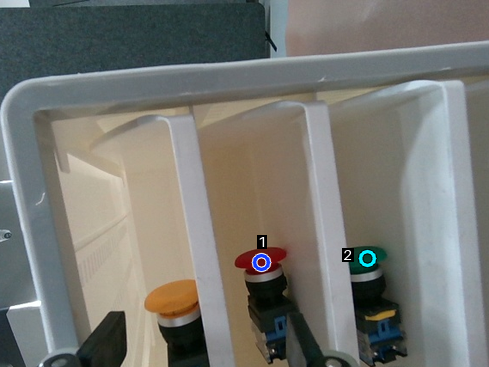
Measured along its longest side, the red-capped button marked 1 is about 37 millimetres.
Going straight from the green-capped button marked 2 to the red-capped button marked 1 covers 75 millimetres.
